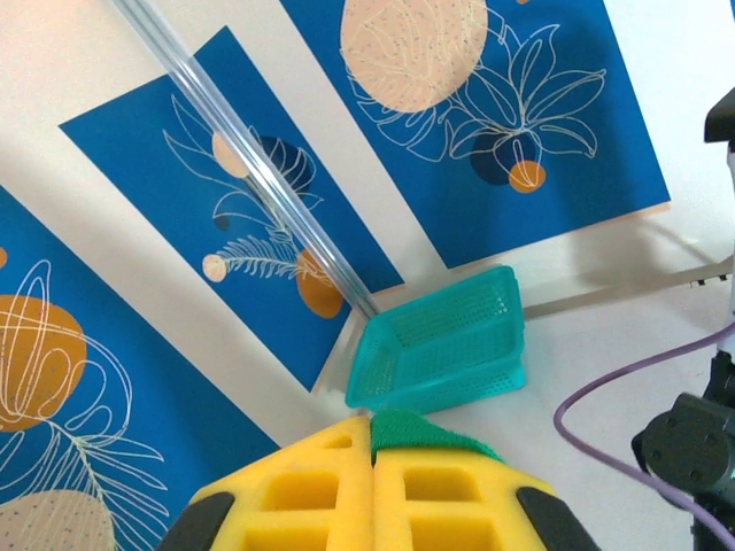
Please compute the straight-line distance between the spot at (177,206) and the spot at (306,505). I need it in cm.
~78.3 cm

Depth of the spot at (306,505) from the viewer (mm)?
~71 mm

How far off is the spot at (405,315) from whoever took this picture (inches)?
~39.5 in

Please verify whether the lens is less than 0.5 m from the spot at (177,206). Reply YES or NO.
NO

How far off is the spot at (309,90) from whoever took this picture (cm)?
~81.3 cm

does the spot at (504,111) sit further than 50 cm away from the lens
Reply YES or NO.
YES

